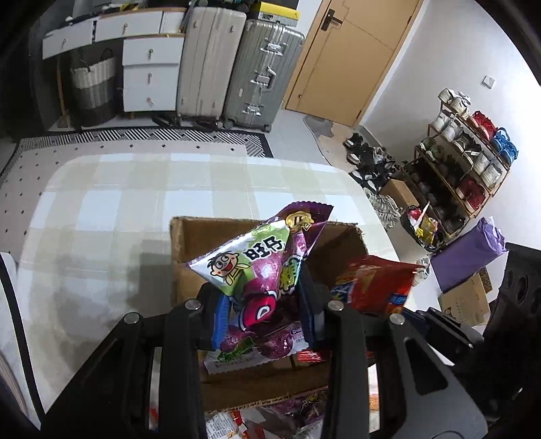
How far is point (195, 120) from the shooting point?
150.4 centimetres

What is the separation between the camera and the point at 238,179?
441 mm

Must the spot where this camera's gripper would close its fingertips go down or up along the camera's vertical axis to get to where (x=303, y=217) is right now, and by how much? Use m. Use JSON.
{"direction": "up", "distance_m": 0.033}

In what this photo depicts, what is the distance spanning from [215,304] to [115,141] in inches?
62.92

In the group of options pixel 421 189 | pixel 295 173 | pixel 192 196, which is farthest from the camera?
pixel 421 189

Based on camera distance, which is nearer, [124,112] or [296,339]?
[296,339]

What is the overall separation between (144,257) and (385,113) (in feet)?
9.538

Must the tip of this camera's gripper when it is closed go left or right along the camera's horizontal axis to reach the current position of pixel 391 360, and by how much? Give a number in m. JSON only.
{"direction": "right", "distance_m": 0.044}

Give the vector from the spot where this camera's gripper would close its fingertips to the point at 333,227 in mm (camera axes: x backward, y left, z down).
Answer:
(-130, -89, -17)

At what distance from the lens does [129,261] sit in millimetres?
264

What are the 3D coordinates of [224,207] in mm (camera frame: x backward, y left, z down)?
(-388, 77, -11)

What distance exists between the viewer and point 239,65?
1186mm

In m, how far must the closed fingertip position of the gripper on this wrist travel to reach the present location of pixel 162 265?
0.220

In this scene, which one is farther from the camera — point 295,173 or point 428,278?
point 428,278

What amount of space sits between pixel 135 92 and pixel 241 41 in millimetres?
843

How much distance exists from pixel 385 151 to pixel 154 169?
7.841 feet

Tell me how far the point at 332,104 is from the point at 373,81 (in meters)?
0.661

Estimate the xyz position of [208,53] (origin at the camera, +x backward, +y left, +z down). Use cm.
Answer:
(-107.0, 38.5, -109.1)

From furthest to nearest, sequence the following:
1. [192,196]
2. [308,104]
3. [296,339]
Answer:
1. [308,104]
2. [192,196]
3. [296,339]

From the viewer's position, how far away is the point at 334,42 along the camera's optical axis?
1507 mm

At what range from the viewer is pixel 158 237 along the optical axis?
0.305 m

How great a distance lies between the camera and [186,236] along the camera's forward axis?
8.85 inches

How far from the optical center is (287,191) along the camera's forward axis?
1.538 ft

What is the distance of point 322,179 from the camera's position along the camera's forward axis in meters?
0.543

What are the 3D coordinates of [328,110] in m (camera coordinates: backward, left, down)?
(-2.246, -0.768, -1.259)

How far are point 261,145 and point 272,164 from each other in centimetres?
111.0
